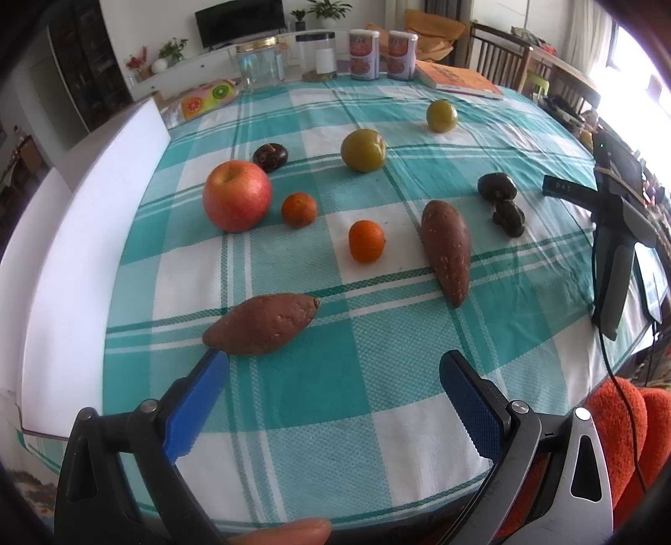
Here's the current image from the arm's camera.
Suppose a detector swapped the horizontal pixel positions of the reddish-brown sweet potato and the glossy tangerine @ (365, 241), with x growing rightward. Would the x-value it gives the reddish-brown sweet potato be too large or too small?
too large
To reach the reddish-brown sweet potato starting at the glossy tangerine @ (365, 241), which would be the wrong way to move in the image, right or left?
right
